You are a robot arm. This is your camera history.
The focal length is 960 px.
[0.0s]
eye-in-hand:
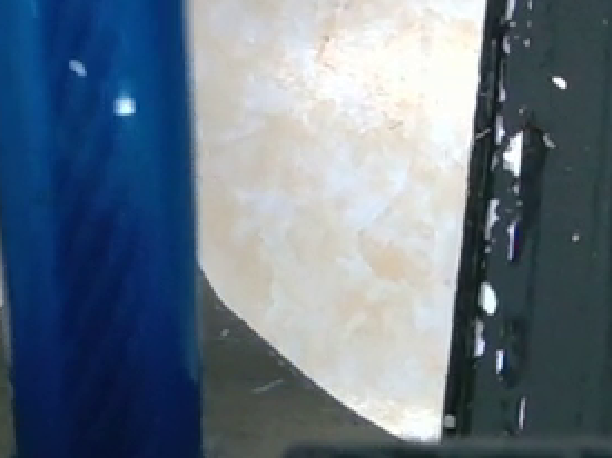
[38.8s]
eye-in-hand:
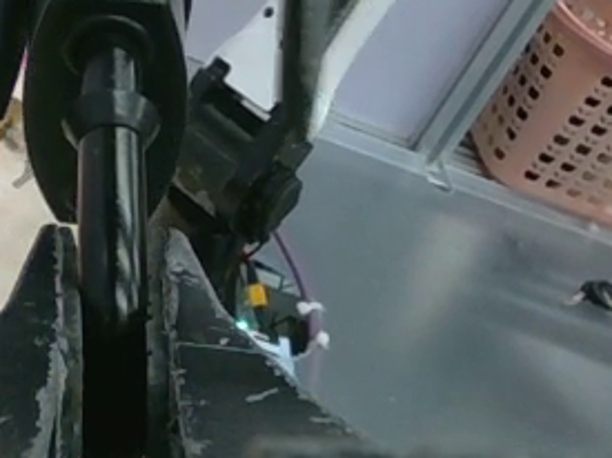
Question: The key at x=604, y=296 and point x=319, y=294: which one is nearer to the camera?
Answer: point x=319, y=294

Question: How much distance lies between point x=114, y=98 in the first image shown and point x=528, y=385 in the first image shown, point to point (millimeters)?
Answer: 352mm

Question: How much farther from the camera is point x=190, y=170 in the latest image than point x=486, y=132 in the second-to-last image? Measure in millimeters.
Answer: 137mm

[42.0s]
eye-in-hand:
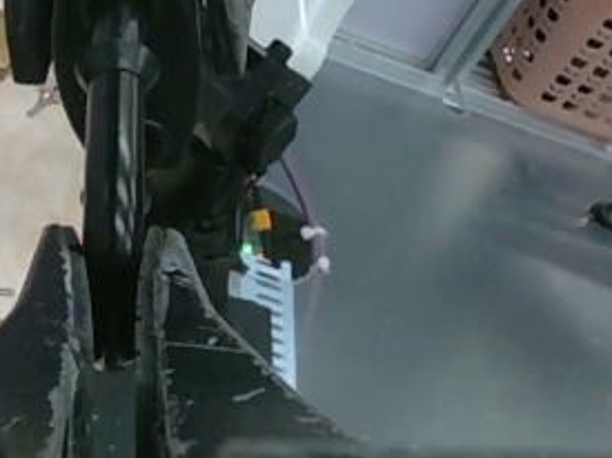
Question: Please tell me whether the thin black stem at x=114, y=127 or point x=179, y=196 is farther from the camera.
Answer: point x=179, y=196

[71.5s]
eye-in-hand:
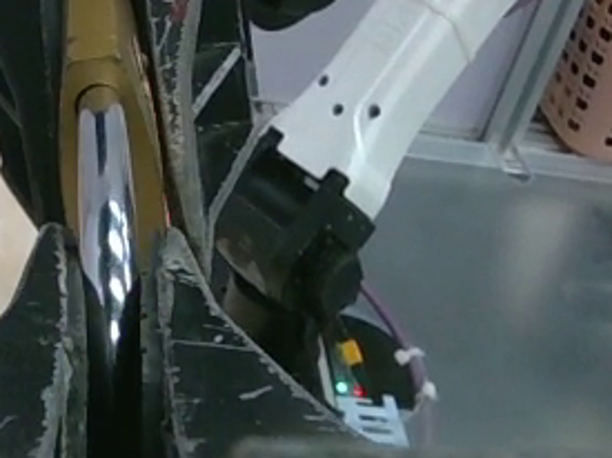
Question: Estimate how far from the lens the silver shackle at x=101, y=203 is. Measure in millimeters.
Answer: 128mm

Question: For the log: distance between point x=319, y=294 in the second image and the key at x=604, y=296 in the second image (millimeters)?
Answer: 291mm

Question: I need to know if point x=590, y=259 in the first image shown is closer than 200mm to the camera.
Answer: nope

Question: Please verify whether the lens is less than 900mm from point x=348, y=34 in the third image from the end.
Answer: yep

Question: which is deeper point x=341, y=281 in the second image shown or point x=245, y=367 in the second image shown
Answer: point x=341, y=281 in the second image shown

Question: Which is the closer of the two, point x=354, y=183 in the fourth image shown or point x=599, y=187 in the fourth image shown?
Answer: point x=354, y=183 in the fourth image shown

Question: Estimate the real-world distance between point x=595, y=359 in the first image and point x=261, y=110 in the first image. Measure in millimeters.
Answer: 160mm

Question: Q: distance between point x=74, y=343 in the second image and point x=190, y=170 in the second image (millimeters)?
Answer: 444mm

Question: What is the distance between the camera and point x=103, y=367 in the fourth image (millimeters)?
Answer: 90mm

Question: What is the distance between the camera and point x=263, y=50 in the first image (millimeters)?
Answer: 418mm

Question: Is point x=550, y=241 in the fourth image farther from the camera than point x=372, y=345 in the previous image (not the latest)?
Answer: yep

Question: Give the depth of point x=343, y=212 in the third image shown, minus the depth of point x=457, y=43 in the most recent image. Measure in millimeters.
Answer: 211mm

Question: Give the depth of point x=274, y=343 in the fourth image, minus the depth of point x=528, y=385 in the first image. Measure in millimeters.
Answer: 178mm

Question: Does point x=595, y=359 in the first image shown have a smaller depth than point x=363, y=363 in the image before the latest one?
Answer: yep

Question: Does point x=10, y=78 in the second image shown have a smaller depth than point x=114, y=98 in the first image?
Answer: nope

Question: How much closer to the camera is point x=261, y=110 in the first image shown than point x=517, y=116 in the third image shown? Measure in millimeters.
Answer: 551mm

